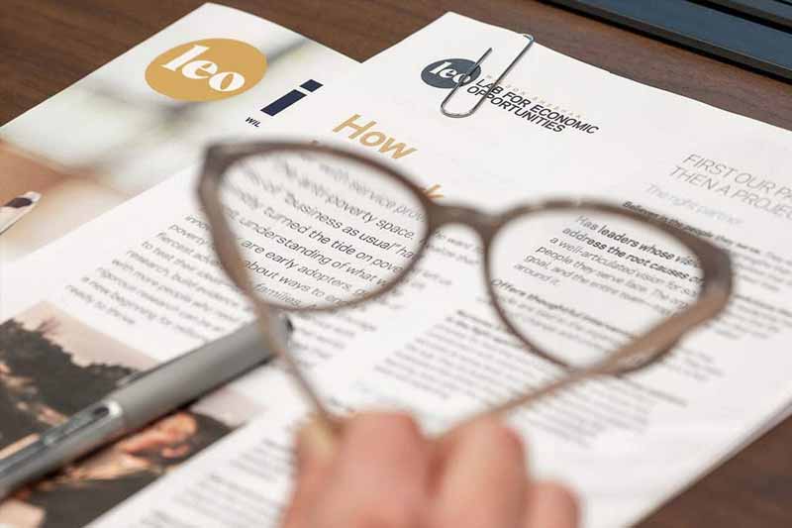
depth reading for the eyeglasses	54.9 centimetres
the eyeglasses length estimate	14.3 centimetres
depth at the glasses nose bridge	50.5 centimetres
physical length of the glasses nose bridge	1.7 centimetres
